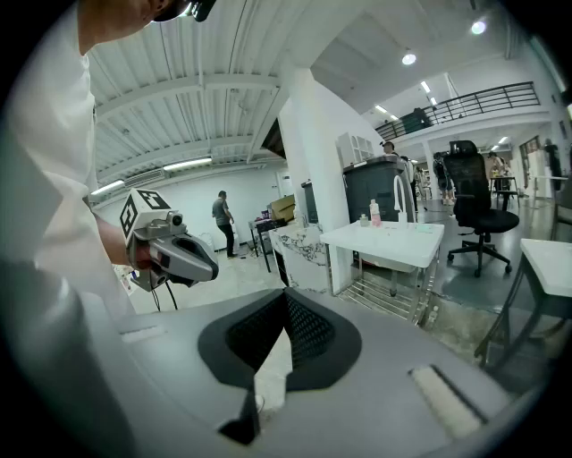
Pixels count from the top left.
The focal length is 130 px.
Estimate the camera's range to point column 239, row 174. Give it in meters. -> ~4.3 meters
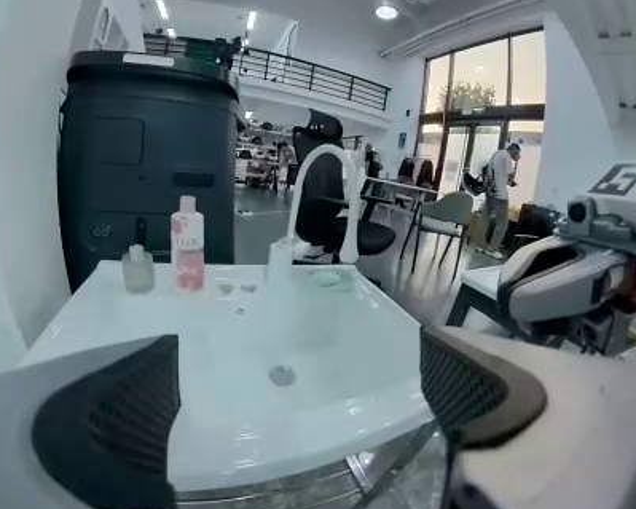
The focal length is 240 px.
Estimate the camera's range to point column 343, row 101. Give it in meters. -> ~5.6 meters
